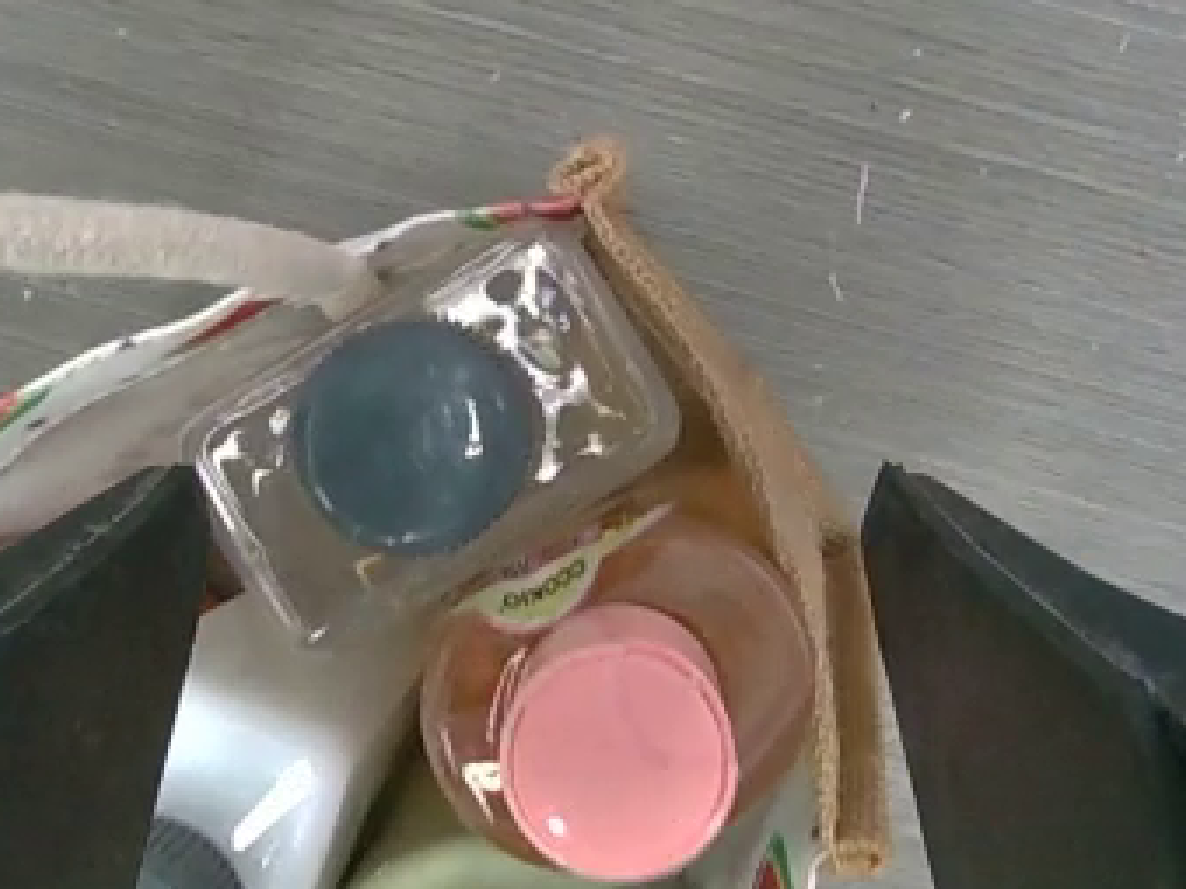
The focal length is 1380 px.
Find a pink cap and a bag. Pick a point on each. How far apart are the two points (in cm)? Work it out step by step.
Pink cap: pixel (620, 768), depth ≈ 18.8 cm
Bag: pixel (99, 418), depth ≈ 23.8 cm
Gap across the image ≈ 9.9 cm
Depth gap = 23.8 − 18.8 = 5.0 cm
Distance = √(gap across the image² + depth gap²) = √(9.9² + 5.0²) = 11.1 cm
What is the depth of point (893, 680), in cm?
14.1
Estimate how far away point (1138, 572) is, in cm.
37.1
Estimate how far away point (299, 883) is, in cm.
22.1
